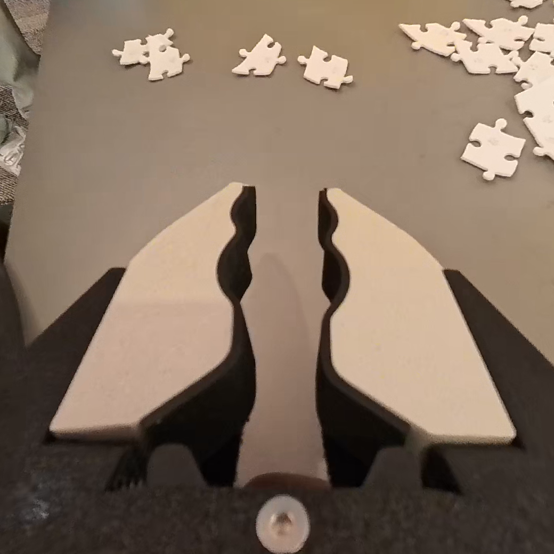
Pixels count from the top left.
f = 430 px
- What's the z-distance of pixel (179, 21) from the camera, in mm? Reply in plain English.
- About 308 millimeters from the camera.
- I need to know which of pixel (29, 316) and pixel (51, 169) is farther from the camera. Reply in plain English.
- It's pixel (51, 169).
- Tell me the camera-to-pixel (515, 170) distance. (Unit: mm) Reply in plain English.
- Roughly 219 millimeters.
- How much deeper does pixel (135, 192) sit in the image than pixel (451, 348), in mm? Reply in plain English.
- Pixel (135, 192) is 173 millimeters farther back.
